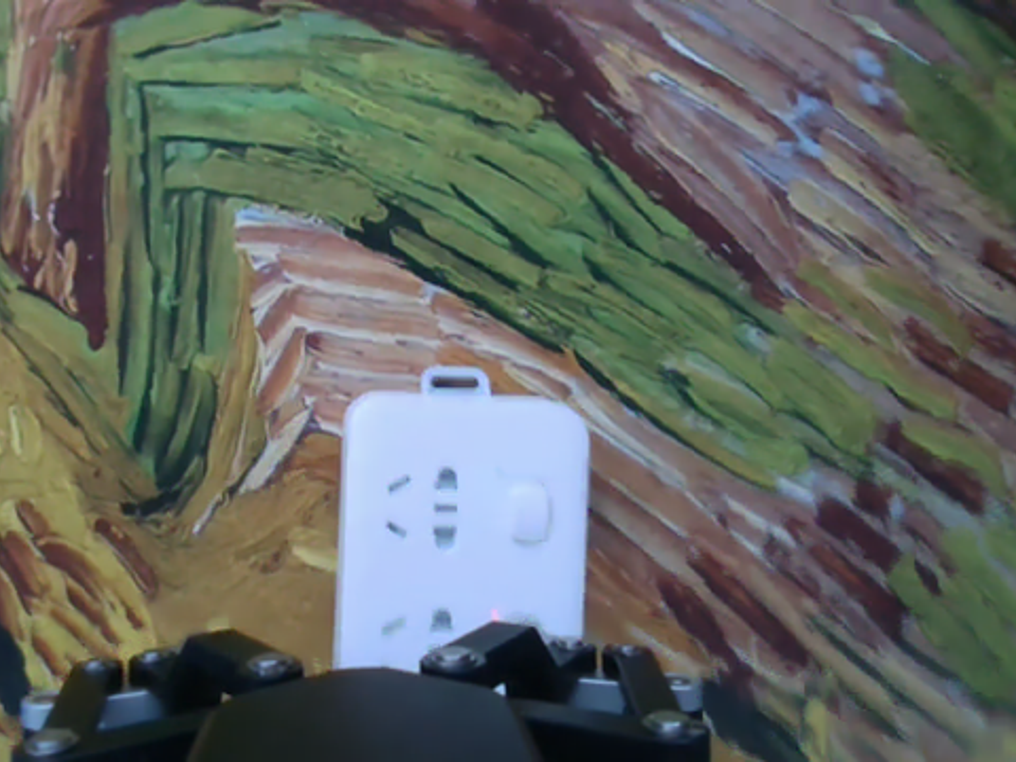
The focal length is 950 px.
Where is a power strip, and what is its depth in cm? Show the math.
Position in the image: (464, 485)
Endpoints: (341, 515), (587, 524)
Size in pixels = √((587 - 341)² + (524 - 515)²) = 246 px
Physical size ≈ 7.3 cm
Distance from the camera = focal length · physical size / size in pixels = 950 · 7.3 / 246 = 28.2 cm
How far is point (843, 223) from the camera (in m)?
0.319
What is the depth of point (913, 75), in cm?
32.0
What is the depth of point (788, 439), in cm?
32.0
